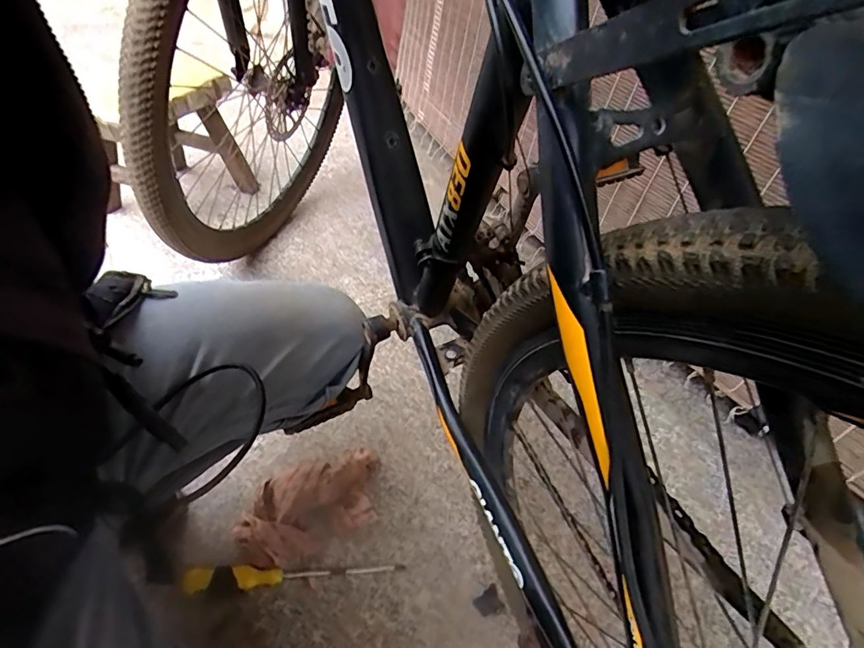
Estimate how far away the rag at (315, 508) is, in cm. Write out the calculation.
Edge pixels: (235, 540), (379, 461)
Physical size across the view: about 21.3 cm
Size in the image = sqrt((379 - 235)^2 + (540 - 461)^2) = 164 px
Focal length: about 480 px
Depth = focal length * physical size / size in the image = 480 * 21.3 / 164 = 62.3 cm
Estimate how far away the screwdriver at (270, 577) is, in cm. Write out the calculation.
Edge pixels: (180, 582), (404, 569)
Physical size across the view: about 27.1 cm
Size in the image = sqrt((404 - 180)^2 + (582 - 569)^2) = 224 px
Depth = focal length * physical size / size in the image = 480 * 27.1 / 224 = 58.1 cm
